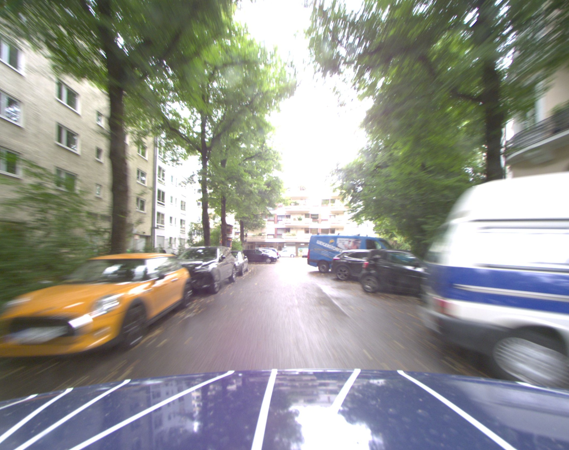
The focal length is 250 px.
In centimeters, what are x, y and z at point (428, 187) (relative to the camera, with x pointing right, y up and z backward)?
(792, 201, -1414)

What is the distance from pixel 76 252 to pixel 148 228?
21278 mm

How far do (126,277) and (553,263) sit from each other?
724 centimetres

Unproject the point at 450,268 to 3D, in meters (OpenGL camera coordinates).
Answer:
(1.93, -0.51, -2.92)

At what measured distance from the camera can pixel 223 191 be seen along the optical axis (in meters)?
16.0

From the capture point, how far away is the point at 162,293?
15.5ft

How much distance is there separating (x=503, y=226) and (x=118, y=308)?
5.06 metres

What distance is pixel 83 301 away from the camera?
137 inches

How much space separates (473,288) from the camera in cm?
274

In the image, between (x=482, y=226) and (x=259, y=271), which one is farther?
(x=259, y=271)

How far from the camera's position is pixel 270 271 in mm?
16995

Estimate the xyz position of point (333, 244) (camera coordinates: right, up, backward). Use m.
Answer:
(2.81, -1.18, -14.29)

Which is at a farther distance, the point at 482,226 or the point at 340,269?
the point at 340,269

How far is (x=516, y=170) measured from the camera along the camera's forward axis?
1438 centimetres

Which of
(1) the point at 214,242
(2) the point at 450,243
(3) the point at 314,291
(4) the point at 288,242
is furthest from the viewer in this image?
(4) the point at 288,242

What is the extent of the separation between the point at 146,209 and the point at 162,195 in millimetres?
3767

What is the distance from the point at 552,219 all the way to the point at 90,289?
634cm

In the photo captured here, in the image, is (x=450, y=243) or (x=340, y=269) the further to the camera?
(x=340, y=269)

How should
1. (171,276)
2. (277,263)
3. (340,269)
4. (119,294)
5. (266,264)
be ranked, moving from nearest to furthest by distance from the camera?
(119,294) < (171,276) < (340,269) < (266,264) < (277,263)

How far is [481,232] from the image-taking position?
2928mm

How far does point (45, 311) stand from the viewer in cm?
314

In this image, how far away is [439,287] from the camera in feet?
10.1

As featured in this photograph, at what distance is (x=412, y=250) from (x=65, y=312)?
15719mm
